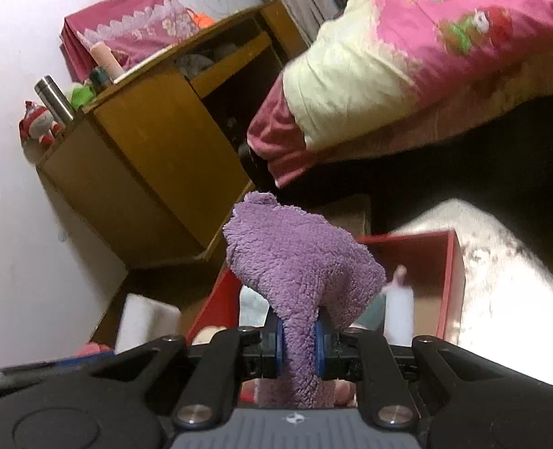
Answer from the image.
Is pixel (421, 261) less than 6 inches out from the lens? (yes/no) -> no
Depth estimate for pixel (274, 4), please. -> 55.8 inches
From the camera, how far is pixel (145, 44)? -> 47.3 inches
Roughly how far is pixel (191, 77) from pixel (395, 136) in the actual scene? -> 30.3 inches
